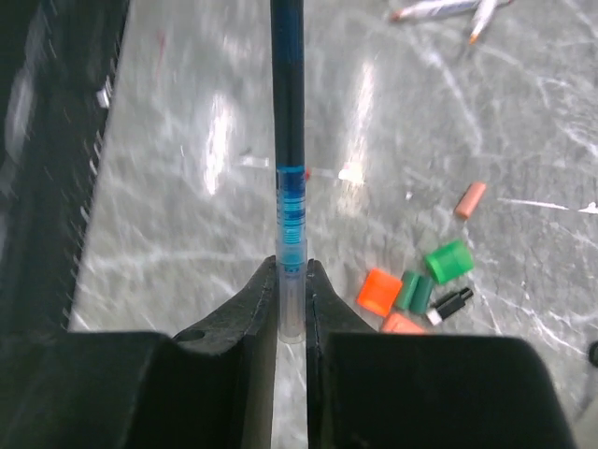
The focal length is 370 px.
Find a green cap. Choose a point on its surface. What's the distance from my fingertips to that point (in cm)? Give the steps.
Where the fingertips would meet: at (292, 268), depth ≈ 14.9 cm
Green cap: at (451, 261), depth ≈ 29.0 cm
Ahead = object depth − fingertip depth = 29.0 − 14.9 = 14.1 cm
Right of the fingertips ≈ 12.1 cm
Down from the fingertips ≈ 1.2 cm
Straight-line distance = √(ahead² + right² + down²) = √(14.1² + 12.1² + 1.2²) = 18.6 cm
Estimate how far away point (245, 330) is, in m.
0.079
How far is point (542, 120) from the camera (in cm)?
31.5
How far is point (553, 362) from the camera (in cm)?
30.2
